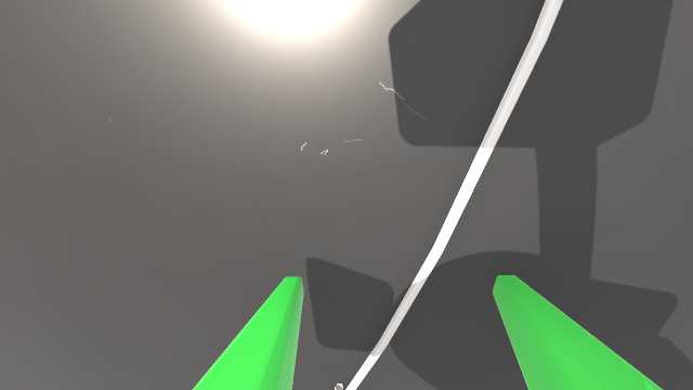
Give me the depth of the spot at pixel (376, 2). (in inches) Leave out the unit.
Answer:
3.2
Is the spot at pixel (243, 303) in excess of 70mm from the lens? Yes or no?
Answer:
Yes.
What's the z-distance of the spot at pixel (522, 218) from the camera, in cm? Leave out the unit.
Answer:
10.4
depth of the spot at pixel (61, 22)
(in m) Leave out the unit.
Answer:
0.092
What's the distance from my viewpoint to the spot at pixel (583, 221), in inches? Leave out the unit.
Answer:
4.0
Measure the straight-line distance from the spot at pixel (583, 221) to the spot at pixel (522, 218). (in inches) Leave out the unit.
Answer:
0.7
